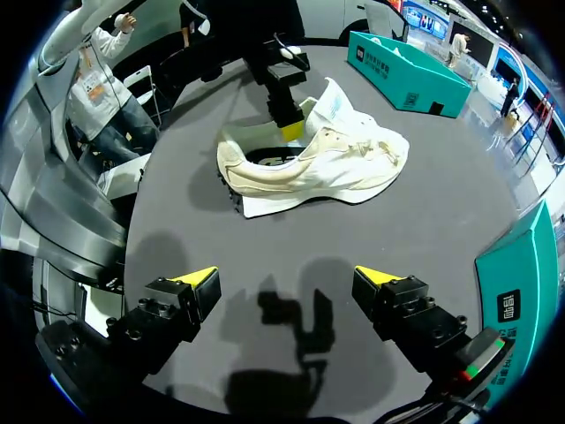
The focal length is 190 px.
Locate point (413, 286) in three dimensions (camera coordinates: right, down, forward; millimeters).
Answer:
(59, 37, 64)

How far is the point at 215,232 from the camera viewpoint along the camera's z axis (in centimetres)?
25.2

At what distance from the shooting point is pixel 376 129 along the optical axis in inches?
8.27

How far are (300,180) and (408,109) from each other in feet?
1.382

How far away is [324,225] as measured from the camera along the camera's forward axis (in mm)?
248

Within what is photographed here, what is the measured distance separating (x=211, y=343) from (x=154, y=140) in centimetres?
109.7

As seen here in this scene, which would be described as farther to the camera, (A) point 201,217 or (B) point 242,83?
(B) point 242,83

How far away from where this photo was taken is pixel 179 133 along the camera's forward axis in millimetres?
372

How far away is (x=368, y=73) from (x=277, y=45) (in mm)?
534

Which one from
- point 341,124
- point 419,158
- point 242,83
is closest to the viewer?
point 341,124

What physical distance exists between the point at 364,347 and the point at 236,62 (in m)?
0.919

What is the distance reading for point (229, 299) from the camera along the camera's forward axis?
0.207 m

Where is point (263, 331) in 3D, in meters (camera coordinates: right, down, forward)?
(-0.025, 0.153, 0.186)

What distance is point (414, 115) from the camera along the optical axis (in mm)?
371

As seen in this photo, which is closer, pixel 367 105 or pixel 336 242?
pixel 336 242

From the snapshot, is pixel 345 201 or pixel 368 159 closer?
pixel 368 159

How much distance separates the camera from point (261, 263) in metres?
0.229

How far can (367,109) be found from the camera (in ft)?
1.223

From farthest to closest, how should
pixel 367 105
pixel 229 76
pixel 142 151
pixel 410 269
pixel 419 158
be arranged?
pixel 142 151
pixel 229 76
pixel 367 105
pixel 419 158
pixel 410 269

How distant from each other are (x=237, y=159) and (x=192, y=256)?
6.03 inches

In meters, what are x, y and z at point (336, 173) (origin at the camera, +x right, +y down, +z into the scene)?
(0.062, -0.036, 0.213)

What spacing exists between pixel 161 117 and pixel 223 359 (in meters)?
2.355

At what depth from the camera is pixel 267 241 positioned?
0.242m
